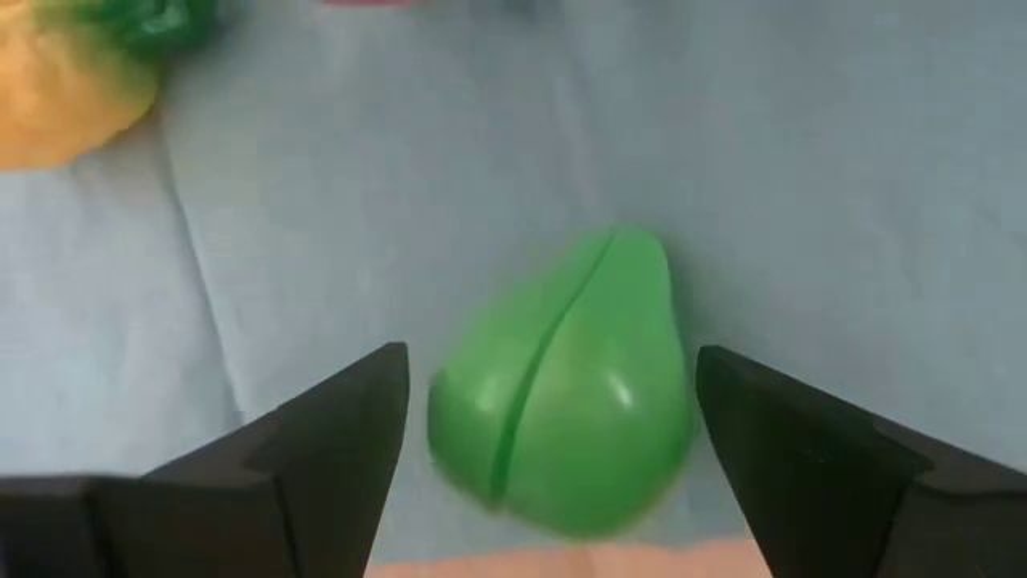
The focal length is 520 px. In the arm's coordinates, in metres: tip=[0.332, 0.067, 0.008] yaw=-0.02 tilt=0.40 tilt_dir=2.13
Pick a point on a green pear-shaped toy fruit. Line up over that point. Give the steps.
Green pear-shaped toy fruit: at (562, 407)
Where the gripper would land: (562, 374)
Error right in the image ≈ 0.002 m
Error up in the image ≈ -0.002 m
Image right, in the arm's axes = (cos(yaw), sin(yaw)) = (cos(-0.02), sin(-0.02)) = (1.000, -0.020)
Image up, in the arm's axes = (-sin(yaw), cos(yaw)) = (0.020, 1.000)
Move = error right × image right + error up × image up = 0.002 × (1.000, -0.020) + (-0.002) × (0.020, 1.000) = (0.002, -0.002) m
Goal = tip + move = (0.332, 0.067) + (0.002, -0.002) = (0.334, 0.065) m
Distance to move = √(0.002² + (-0.002)²) = 0.003 m
Lined up before the move (within 0.02 m)? 0.003 < 0.02, so yes
